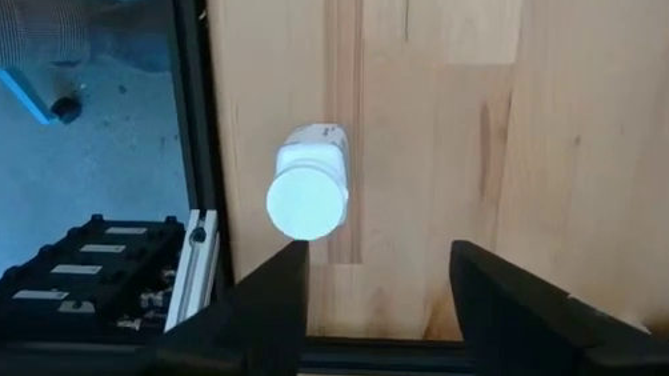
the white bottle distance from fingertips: 112 millimetres
